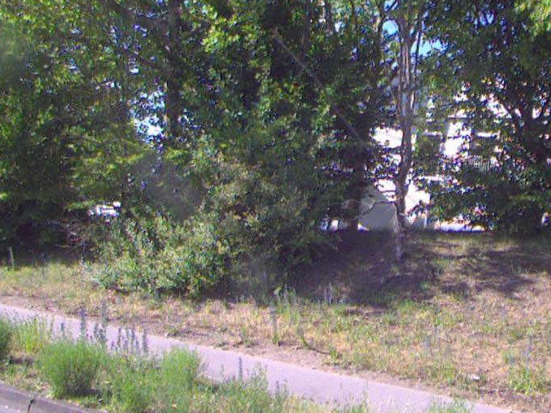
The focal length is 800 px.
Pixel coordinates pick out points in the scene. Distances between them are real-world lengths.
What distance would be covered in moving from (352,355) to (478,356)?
1.72 meters

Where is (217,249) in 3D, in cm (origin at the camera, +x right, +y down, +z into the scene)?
(-98, 74, 1399)

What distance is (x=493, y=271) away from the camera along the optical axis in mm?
13385

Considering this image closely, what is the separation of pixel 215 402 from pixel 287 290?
21.6 ft

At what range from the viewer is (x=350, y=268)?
14280 millimetres

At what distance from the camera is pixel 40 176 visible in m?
17.7

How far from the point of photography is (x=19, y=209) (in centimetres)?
1745

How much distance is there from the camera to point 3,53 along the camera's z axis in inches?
726

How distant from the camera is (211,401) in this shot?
7.37 meters

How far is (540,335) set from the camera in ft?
36.1

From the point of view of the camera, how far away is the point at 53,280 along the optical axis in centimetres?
1585

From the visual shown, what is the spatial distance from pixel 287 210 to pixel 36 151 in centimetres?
609

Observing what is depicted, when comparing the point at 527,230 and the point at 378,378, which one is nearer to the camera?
the point at 378,378

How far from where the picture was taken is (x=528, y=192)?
51.3ft

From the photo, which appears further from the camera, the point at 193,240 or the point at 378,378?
the point at 193,240

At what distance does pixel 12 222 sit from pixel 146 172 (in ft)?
15.1

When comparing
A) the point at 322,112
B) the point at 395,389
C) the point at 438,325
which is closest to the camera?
the point at 395,389

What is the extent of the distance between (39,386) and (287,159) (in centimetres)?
927

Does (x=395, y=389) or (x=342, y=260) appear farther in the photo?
(x=342, y=260)

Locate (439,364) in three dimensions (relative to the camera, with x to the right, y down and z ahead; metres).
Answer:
(2.07, 1.91, 9.80)

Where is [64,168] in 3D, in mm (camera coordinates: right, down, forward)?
(-4619, -787, 18348)

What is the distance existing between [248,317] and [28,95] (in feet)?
29.0

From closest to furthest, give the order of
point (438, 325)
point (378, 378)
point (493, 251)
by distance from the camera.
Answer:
1. point (378, 378)
2. point (438, 325)
3. point (493, 251)
